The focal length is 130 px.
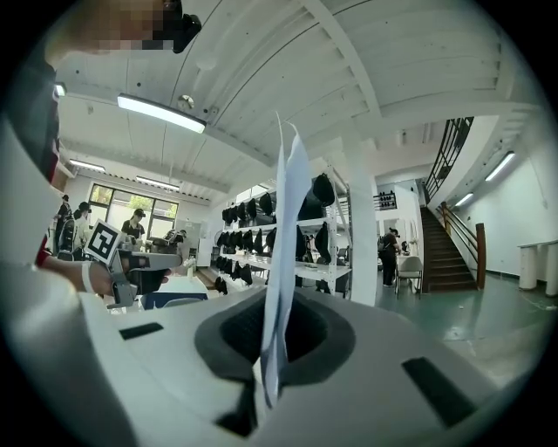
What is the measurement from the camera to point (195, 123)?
116.0 centimetres

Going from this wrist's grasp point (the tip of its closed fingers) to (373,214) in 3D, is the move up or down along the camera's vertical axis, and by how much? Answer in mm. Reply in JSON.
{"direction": "up", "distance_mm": 116}

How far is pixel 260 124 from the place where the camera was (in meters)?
1.625

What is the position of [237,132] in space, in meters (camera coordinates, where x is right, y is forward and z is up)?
(-0.636, 1.754, 1.369)

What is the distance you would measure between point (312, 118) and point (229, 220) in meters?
1.945

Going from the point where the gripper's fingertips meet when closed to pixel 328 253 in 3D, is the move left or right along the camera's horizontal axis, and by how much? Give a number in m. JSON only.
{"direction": "right", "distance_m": 0.336}

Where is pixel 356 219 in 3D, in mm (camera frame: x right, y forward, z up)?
(761, 1186, 14)

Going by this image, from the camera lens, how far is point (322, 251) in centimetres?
85.4

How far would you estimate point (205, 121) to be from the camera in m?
1.214

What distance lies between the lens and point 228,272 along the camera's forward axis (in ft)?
5.685

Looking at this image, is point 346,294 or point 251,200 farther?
point 251,200

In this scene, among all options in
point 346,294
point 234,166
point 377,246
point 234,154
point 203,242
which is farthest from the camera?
point 203,242

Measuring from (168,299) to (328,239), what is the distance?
1.553 metres

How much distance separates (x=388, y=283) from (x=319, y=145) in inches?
131.08

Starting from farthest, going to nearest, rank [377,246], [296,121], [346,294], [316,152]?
[316,152] → [296,121] → [346,294] → [377,246]

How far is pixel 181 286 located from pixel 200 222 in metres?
3.810

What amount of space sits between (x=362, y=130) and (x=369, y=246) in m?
1.402

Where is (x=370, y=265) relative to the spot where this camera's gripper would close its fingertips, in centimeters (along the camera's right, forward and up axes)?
(83.7, 90.4, -35.1)

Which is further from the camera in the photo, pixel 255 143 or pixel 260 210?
pixel 255 143

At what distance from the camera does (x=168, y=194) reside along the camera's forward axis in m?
3.898

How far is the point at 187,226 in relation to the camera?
414.1cm

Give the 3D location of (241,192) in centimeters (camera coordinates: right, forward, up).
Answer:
(-95.5, 328.8, 73.8)

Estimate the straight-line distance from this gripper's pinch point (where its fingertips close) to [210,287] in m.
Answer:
3.470

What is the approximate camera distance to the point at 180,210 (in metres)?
4.115

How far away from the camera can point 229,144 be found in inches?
70.49

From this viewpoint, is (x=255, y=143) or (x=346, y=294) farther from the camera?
(x=255, y=143)

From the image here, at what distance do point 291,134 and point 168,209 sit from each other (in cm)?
492.7
